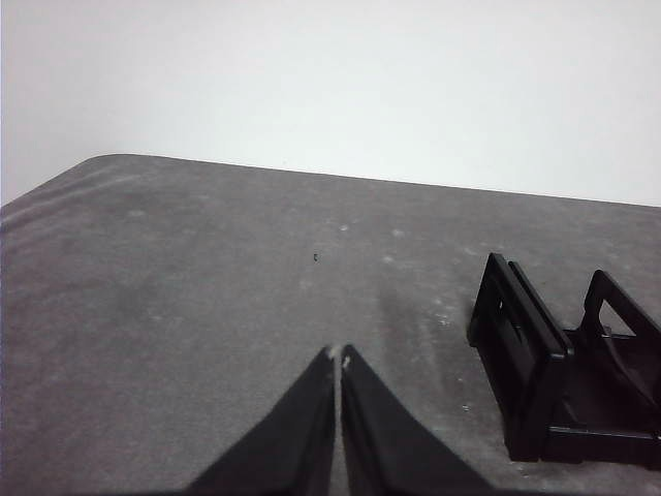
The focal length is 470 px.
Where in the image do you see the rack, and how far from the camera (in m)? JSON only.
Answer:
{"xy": [563, 377], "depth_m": 0.249}

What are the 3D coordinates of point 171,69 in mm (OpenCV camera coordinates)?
(-232, -249, 657)

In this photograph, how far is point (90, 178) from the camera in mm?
629

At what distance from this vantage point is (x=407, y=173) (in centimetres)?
71.2

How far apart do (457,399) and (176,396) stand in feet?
0.602

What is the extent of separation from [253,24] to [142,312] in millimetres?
435

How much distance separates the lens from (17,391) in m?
0.290

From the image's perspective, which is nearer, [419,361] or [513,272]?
[513,272]

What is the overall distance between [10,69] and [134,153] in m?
0.197

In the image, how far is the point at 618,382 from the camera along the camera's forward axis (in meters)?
0.329

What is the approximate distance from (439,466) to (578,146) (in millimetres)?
720

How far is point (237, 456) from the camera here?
0.075 metres

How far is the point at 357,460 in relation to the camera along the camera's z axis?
9.3 centimetres

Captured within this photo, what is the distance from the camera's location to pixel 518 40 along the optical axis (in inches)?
24.59

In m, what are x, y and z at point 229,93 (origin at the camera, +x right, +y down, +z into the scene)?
(-0.154, -0.221, 0.669)

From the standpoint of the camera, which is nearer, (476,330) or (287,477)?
(287,477)

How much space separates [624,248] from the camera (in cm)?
57.8

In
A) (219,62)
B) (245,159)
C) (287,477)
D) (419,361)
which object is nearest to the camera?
(287,477)
